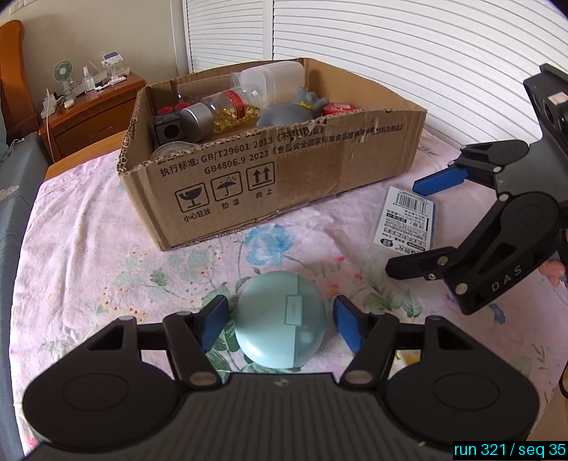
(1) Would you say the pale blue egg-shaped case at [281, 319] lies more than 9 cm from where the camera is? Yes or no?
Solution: Yes
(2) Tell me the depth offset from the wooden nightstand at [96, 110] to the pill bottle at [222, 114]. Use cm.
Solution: -48.0 cm
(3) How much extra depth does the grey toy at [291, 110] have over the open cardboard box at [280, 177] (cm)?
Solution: 3.6 cm
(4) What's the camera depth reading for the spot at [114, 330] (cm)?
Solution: 7.8 cm
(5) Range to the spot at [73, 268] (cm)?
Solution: 17.7 cm
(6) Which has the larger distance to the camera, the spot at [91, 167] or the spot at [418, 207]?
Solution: The spot at [91, 167]
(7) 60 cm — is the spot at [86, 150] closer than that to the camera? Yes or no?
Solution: Yes
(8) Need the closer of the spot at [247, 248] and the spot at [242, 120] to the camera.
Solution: The spot at [247, 248]
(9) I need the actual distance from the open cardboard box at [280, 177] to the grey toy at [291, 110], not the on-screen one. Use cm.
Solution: 8.2 cm
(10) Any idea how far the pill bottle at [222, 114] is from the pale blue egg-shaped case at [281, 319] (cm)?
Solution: 22.1 cm
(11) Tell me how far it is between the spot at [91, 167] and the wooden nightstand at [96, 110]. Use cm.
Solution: 75.4 cm
